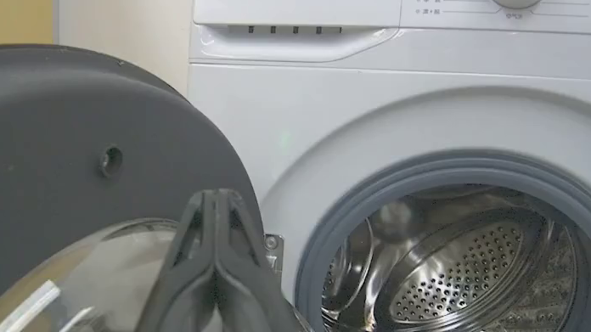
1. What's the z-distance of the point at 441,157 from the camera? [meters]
Around 0.434 meters
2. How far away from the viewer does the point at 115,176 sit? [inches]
Around 7.8 inches
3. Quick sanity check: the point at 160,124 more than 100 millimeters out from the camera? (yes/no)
Yes
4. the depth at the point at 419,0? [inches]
Around 16.3 inches
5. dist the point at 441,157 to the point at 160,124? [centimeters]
Around 29.8 centimeters
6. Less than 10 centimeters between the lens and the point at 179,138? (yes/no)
No
